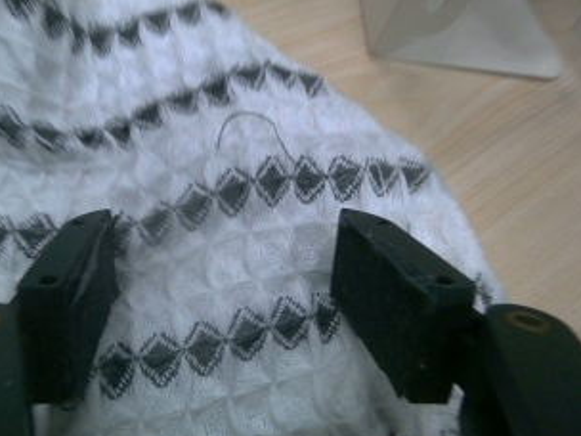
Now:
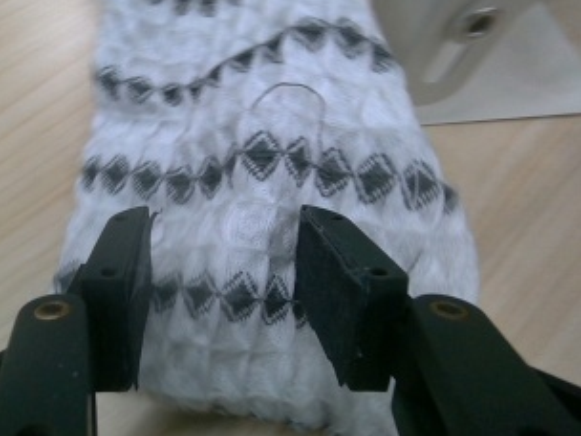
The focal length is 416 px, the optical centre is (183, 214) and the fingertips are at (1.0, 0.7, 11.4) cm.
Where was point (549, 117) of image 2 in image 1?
[520, 77]
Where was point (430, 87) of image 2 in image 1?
[428, 19]
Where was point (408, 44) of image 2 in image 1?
out of view
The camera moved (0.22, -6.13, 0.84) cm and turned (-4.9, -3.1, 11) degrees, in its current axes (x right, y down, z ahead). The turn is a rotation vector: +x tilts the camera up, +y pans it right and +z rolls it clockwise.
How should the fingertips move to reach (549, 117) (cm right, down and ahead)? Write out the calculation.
Match in image 1: (520, 77)
Lens distortion: small
With the camera's turn undone = (520, 77) rotated by (4.9, 3.1, -11) degrees = (534, -42)
Parallax in y = -42 - 117 = -159 px
Pixels from centre = -42 - 214 = -256 px
Depth = (focal length * move down - pixels from centre * move ahead) / parallax = (416 * (-6.13) - (-256) * 0.84) / (-159) = (-2550.08 - (-215.04)) / (-159) = -2335.04 / (-159) = 14.7 cm
Right of the camera ≈ 13.1 cm
Down from the camera ≈ -3.5 cm
Offset = (right, down, depth) - fingertips = (13.1, -3.5, 14.7) - (1.0, 0.7, 11.4) = (12.1, -4.2, 3.3) cm
Is that point where the fingertips would close? no
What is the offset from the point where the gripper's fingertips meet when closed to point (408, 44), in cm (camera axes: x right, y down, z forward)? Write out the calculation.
Match in image 1: out of view, so can't triangulate
Estimated depth ≈ 12.0 cm
Right of the camera = (x - centre x) * depth / focal length = (408 - 183) * 12.0 / 416 = 6.5 cm
Down from the camera = (y - centre y) * depth / focal length = (44 - 214) * 12.0 / 416 = -4.9 cm
Offset = (right, down, depth) - fingertips = (6.5, -4.9, 12.0) - (1.0, 0.7, 11.4) = (5.5, -5.6, 0.6) cm
Is that point where the fingertips would close? no
